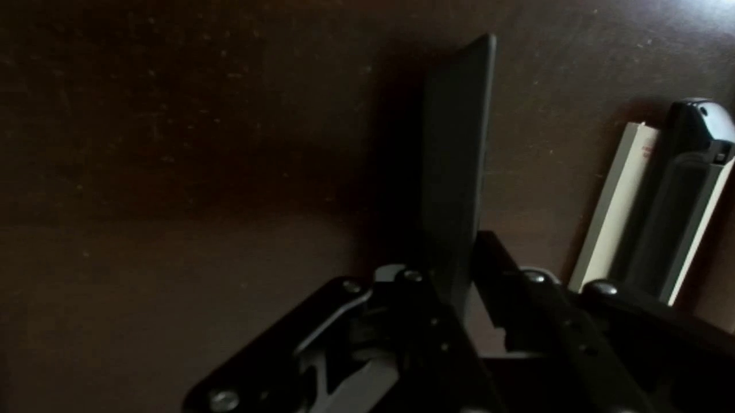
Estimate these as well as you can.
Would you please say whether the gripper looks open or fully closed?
The gripper's fingers look nearly closed, with the thin dark object at or between their tips.

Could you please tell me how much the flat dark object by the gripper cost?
I can't tell from the photo.

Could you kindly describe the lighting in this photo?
Dim, with a bright glare at the top right.

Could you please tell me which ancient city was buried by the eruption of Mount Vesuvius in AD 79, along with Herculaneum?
The ancient Roman city of Pompeii was buried by that eruption.

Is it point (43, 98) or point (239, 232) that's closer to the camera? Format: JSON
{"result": "point (43, 98)"}

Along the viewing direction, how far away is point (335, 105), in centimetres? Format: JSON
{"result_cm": 17}

